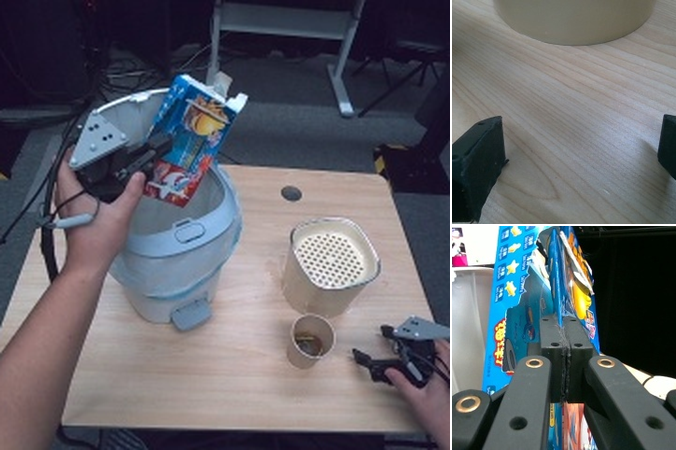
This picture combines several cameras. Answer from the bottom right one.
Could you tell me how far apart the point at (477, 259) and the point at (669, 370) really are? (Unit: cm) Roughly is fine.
Roughly 178 cm.
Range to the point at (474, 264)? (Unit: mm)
Roughly 1800 mm.
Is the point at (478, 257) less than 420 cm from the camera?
Yes.
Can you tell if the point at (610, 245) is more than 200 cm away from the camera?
No.
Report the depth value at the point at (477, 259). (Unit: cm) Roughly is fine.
Roughly 180 cm.
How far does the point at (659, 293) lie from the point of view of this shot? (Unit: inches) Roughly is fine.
Roughly 48 in.
